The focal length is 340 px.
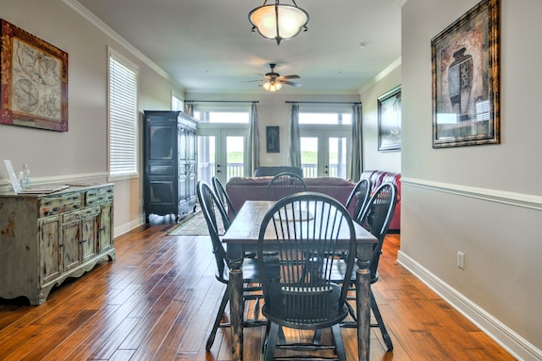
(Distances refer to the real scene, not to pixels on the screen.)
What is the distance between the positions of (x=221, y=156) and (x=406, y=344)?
7.46m

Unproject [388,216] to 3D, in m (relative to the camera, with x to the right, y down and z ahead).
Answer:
(0.68, 0.21, 1.97)

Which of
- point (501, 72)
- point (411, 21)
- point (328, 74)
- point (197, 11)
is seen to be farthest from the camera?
point (328, 74)

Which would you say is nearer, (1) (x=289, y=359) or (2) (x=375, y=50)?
(1) (x=289, y=359)

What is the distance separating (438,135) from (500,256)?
1216mm

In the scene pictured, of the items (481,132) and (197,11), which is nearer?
(481,132)

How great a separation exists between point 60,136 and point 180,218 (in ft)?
10.2

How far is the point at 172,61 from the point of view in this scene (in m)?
6.44

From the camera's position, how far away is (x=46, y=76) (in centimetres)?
355

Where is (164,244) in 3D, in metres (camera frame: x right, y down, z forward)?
(-1.43, 0.87, 4.67)

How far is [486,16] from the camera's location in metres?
2.26

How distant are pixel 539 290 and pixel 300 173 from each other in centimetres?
682

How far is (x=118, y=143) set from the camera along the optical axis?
210 inches

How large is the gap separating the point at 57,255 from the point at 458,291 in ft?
10.8

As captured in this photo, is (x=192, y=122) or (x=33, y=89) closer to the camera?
(x=33, y=89)

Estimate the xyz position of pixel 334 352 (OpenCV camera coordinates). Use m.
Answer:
(0.37, 1.01, 1.98)

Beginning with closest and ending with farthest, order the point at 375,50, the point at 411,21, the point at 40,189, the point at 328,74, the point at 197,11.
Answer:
the point at 40,189 → the point at 411,21 → the point at 197,11 → the point at 375,50 → the point at 328,74

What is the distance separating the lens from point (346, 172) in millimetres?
9010

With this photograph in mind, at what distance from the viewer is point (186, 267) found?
368 centimetres

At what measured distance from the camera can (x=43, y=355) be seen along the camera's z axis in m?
2.00

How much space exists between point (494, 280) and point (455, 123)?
1.20 metres

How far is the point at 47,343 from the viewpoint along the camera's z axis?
2142mm

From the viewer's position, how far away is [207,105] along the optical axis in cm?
900
